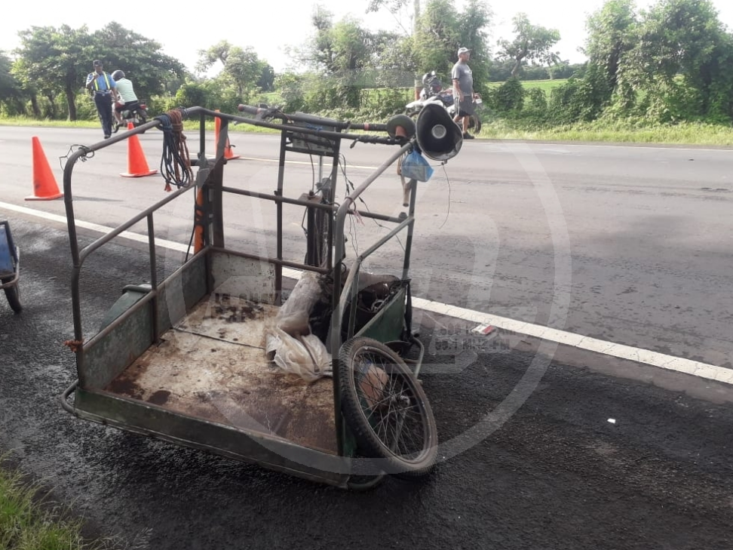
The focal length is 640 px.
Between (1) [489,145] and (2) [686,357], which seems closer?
(2) [686,357]

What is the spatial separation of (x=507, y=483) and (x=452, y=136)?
1887mm

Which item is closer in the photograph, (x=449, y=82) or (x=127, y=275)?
(x=127, y=275)

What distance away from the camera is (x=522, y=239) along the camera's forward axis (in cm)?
729

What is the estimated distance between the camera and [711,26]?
17.2 m

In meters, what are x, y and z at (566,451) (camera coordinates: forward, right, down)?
(3.53, 1.11, 0.97)

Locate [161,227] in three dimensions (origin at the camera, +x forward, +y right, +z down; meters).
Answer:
(8.03, -2.58, -0.60)

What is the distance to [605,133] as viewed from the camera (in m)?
16.8

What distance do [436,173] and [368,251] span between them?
7.45 meters

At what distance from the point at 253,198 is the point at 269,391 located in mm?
6100

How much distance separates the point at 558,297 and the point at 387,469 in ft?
9.89

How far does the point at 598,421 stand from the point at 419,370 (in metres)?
1.17

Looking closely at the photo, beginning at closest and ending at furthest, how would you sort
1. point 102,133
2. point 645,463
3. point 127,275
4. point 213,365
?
point 645,463 → point 213,365 → point 127,275 → point 102,133

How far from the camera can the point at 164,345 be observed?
4.33m

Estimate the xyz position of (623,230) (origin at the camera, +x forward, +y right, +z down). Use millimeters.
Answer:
(7541, 3038, -527)

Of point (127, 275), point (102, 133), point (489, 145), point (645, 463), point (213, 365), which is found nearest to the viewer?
point (645, 463)

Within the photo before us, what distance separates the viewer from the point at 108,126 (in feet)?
61.0

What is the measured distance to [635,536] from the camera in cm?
292

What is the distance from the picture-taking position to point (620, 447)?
356 cm

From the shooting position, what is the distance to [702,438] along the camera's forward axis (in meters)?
3.60

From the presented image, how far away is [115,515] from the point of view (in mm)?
3070

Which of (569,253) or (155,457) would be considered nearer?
(155,457)

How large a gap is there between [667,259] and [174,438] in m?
5.27
